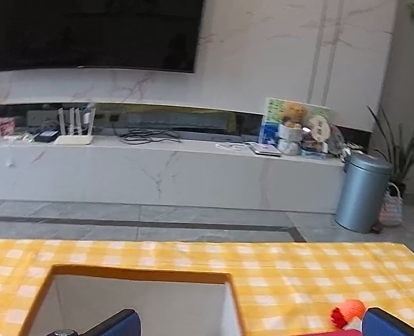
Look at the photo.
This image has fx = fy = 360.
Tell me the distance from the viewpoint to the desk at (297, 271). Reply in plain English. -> Roughly 0.59 metres from the viewpoint.
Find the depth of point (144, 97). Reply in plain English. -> It's 1.84 metres away.
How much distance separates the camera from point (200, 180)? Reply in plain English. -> I'd say 1.75 metres.
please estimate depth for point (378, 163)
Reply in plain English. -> Roughly 1.64 metres.
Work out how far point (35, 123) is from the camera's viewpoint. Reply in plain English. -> It's 1.79 metres away.
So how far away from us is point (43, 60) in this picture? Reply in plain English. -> Its depth is about 1.62 metres.
